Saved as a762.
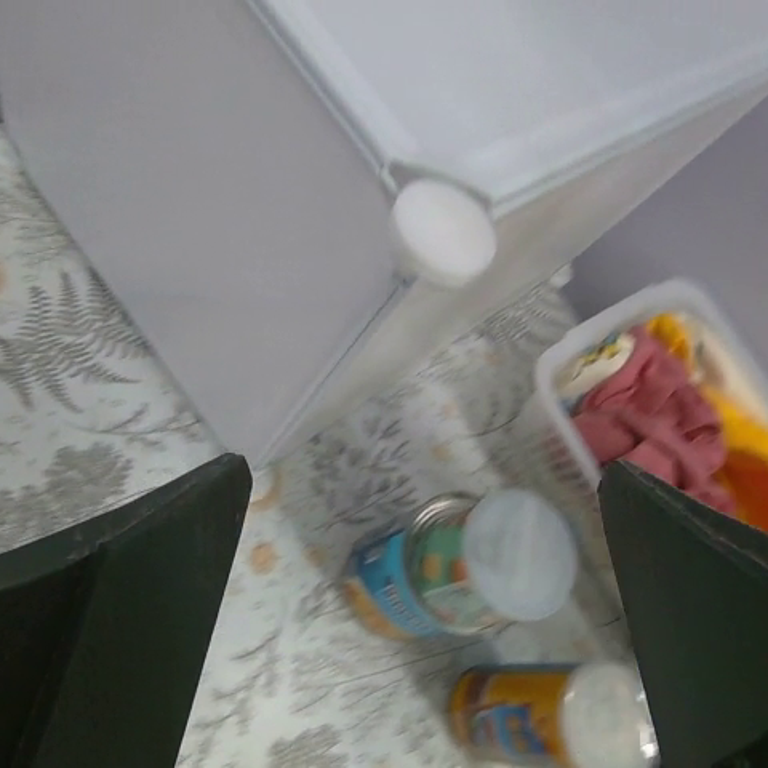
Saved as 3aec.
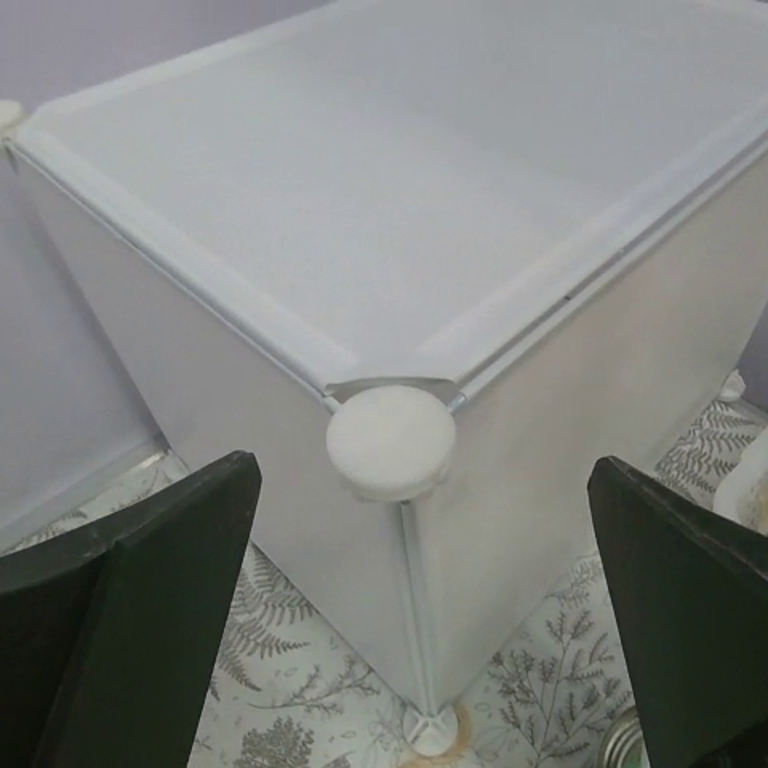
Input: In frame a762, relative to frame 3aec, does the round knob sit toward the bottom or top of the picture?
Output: top
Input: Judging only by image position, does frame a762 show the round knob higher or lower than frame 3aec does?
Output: higher
